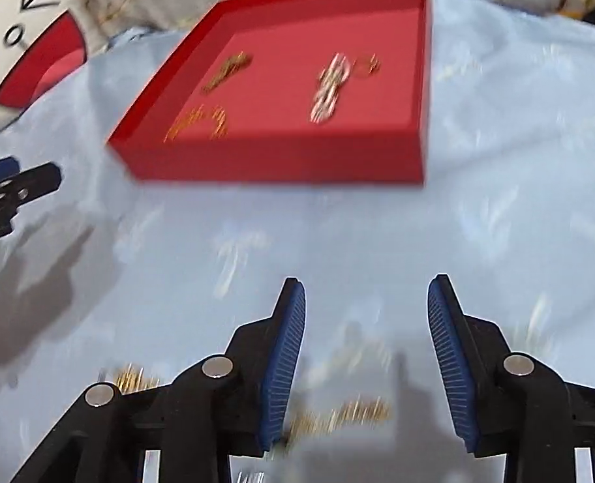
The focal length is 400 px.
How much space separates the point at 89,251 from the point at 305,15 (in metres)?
0.33

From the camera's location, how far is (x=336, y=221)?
0.820 feet

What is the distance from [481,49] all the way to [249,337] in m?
0.33

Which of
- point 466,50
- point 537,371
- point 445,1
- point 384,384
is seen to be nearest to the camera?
point 537,371

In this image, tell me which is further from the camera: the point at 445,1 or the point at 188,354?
the point at 445,1

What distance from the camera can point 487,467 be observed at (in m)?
0.14

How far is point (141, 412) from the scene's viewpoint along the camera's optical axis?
78 millimetres

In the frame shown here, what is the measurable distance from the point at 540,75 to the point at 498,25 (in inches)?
3.50

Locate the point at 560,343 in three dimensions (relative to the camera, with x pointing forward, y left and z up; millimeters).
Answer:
(164, -126, -55)

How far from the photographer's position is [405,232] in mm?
233

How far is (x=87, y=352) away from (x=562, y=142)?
0.35 m

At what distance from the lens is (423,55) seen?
237 mm

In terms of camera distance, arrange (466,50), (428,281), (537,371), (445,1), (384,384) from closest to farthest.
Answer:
(537,371) → (384,384) → (428,281) → (466,50) → (445,1)

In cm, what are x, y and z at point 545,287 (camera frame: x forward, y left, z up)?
(18.7, -13.1, -2.8)

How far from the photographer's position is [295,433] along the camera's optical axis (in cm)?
17.6

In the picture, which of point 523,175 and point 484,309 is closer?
point 484,309

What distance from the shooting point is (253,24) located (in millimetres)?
423

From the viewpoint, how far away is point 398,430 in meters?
0.17

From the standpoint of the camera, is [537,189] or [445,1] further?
[445,1]

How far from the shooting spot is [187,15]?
0.53 metres

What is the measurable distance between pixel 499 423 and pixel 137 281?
24.2cm

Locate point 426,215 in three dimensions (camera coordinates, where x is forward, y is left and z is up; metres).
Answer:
(0.236, -0.078, 0.015)
